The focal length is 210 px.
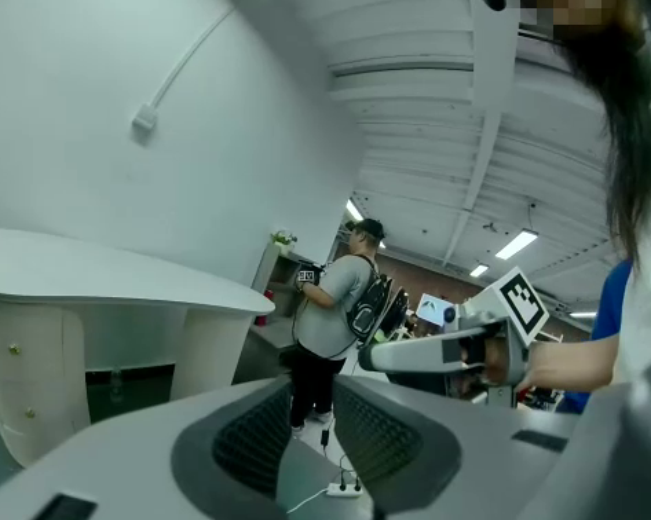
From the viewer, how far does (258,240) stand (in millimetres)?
1382

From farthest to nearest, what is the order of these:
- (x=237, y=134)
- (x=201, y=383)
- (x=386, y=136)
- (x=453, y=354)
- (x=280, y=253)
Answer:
(x=386, y=136)
(x=280, y=253)
(x=237, y=134)
(x=201, y=383)
(x=453, y=354)

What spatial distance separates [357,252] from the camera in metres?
1.274

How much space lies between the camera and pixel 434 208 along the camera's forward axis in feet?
9.355

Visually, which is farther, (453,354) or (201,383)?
(201,383)

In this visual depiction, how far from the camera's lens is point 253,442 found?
6.9 cm

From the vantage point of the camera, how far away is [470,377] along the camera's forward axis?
0.532ft

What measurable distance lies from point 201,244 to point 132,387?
89.8 cm

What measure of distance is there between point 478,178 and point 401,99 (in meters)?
1.049

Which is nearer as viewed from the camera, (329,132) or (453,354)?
(453,354)

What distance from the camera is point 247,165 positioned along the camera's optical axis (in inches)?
44.97

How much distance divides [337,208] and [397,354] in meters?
2.097

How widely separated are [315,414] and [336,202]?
1.971 metres

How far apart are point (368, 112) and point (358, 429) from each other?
2349mm

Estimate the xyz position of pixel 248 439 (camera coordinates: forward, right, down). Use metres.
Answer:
(0.067, -0.032, 0.076)

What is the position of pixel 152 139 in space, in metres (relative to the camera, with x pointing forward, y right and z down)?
(0.679, -0.756, -0.553)

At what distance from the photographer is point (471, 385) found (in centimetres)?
16.3

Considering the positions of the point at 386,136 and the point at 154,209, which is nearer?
the point at 154,209

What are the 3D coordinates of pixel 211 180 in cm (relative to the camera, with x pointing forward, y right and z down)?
(98.8, -60.5, -43.4)

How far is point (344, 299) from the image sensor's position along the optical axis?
114.4cm

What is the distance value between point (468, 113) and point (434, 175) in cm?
95.6

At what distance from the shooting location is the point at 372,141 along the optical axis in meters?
2.200

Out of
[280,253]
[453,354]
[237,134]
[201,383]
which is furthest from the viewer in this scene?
[280,253]
